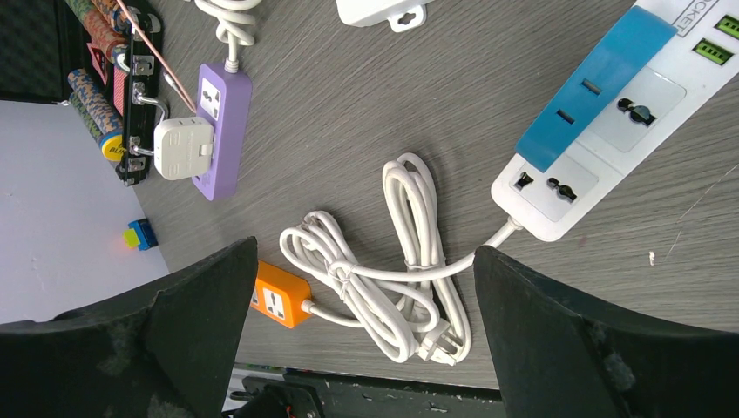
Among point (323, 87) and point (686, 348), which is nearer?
point (686, 348)

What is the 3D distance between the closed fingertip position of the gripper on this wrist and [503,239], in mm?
133

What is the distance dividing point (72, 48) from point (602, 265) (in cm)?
77.6

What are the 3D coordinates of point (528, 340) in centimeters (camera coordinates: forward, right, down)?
(9.9, 4.1, 3.5)

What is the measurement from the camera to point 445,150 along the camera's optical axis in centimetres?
27.1

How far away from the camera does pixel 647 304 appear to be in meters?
0.218

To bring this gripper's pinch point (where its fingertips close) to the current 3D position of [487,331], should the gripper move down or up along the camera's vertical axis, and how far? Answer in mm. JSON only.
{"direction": "down", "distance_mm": 26}

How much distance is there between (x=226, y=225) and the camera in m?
0.516

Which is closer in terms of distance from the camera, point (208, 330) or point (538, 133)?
point (208, 330)

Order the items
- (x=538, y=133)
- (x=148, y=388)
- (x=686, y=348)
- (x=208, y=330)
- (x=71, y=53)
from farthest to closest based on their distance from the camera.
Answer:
1. (x=71, y=53)
2. (x=538, y=133)
3. (x=208, y=330)
4. (x=148, y=388)
5. (x=686, y=348)

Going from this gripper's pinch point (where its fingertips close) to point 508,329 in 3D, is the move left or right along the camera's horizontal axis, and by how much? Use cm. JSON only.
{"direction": "right", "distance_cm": 4.4}

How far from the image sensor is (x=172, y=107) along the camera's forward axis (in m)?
0.511

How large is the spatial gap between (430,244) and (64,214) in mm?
717

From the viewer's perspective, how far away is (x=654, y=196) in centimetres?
20.1

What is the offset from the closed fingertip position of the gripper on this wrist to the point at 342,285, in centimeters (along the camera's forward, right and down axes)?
(17.1, -2.1, 4.7)

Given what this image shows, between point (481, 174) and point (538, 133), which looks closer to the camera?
point (538, 133)

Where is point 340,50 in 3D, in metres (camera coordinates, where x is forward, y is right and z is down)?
(0.303, -0.025, -0.129)

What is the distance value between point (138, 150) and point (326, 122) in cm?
37.7

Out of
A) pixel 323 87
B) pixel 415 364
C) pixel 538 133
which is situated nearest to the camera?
pixel 538 133

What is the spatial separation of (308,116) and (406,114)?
10.8 cm

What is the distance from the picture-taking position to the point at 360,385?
0.425m

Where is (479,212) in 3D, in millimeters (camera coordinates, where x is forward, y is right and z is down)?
(269, 77, 2)

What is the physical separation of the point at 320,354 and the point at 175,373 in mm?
398

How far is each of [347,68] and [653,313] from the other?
0.881 ft

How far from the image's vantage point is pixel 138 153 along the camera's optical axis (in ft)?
1.854

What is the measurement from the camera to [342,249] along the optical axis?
330 mm

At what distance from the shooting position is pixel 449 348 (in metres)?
0.308
